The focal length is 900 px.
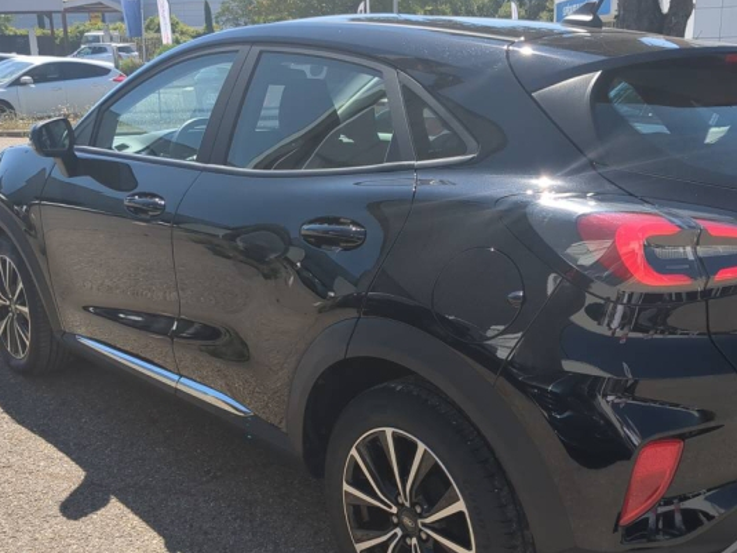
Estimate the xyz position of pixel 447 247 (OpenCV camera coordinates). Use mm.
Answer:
(202, -74, 2323)

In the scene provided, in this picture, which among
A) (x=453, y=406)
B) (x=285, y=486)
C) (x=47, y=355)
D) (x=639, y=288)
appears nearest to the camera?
(x=639, y=288)

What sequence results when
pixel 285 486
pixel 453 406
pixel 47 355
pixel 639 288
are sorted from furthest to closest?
pixel 47 355, pixel 285 486, pixel 453 406, pixel 639 288

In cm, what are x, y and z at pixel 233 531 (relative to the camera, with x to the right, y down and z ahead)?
(-48, 91, 323)

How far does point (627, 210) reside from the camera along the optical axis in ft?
6.78

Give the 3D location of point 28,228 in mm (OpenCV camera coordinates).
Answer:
(-1563, -219, 4245)

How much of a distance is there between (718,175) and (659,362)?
531mm

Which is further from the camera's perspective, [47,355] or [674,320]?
[47,355]

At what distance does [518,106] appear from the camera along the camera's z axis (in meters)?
2.42

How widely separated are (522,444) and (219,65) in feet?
6.48

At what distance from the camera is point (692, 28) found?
3028cm

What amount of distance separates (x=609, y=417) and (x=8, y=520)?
2351 mm

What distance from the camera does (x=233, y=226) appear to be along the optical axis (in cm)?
299

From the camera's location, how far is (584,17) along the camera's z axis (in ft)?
11.6

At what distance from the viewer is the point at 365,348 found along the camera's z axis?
8.20 feet

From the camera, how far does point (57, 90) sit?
68.5 feet

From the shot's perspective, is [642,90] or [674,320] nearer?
[674,320]

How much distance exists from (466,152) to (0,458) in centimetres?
254

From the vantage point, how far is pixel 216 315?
3120 millimetres

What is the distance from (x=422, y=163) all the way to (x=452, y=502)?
93 cm

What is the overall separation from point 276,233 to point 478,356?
90 centimetres

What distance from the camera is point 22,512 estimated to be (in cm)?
339

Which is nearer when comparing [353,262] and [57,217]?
[353,262]
